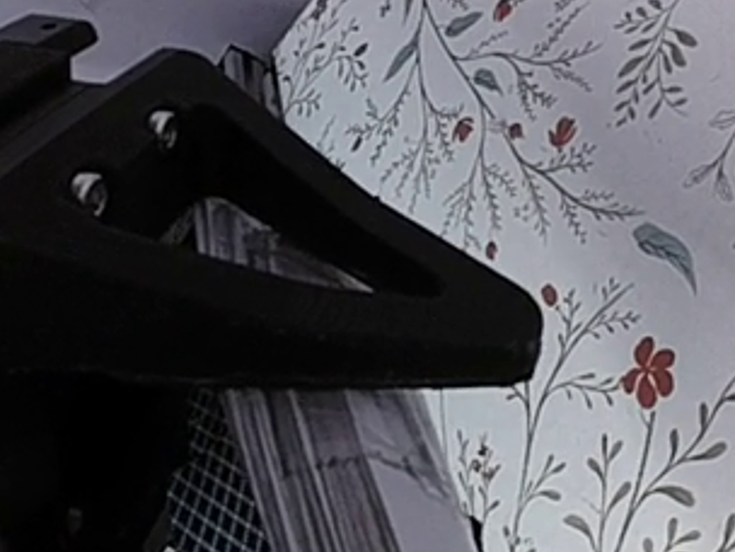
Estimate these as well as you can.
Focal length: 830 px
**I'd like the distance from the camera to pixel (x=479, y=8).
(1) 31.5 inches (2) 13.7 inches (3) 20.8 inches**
2

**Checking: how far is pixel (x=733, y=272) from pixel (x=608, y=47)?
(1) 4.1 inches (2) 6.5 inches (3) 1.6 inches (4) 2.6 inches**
1

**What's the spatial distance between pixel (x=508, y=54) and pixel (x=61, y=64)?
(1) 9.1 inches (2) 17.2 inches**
1

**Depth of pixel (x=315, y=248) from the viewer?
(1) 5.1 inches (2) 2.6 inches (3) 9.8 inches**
1

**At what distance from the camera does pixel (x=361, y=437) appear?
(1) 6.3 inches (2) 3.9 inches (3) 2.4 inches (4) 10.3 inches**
2

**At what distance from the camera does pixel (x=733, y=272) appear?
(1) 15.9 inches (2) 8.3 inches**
2

